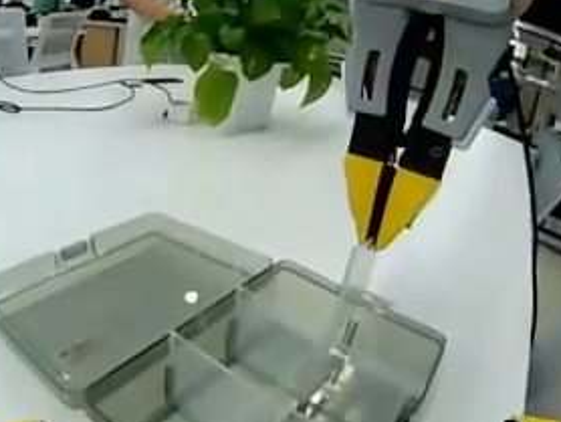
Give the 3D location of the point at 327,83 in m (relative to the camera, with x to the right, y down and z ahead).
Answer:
(0.080, -0.216, 0.698)

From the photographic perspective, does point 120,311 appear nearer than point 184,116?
Yes

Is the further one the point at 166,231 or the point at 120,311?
the point at 166,231

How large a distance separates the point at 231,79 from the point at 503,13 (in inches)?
20.59

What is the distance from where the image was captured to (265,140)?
0.70 metres

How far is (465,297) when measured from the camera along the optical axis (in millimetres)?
367

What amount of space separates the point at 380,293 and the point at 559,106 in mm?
5540

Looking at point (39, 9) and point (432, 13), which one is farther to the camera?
point (39, 9)

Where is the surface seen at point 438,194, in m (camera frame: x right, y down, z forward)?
(0.244, -0.027, 0.627)

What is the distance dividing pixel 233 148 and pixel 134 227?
13.47 inches

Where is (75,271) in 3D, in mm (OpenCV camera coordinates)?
(-133, 38, 252)

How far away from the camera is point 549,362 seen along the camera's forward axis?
284 mm

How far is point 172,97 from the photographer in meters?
0.88

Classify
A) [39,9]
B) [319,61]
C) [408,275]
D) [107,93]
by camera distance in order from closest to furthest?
1. [408,275]
2. [319,61]
3. [107,93]
4. [39,9]

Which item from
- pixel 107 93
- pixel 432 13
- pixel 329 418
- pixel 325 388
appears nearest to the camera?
pixel 432 13

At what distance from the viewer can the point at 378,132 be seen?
0.21 m

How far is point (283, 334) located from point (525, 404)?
0.612 ft

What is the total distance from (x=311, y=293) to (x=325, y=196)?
0.881 feet

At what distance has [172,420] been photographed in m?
0.19

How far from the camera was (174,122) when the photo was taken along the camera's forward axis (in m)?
0.71

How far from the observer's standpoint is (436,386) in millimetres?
254

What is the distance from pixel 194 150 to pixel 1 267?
1.163 ft

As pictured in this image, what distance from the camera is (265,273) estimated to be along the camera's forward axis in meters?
0.26
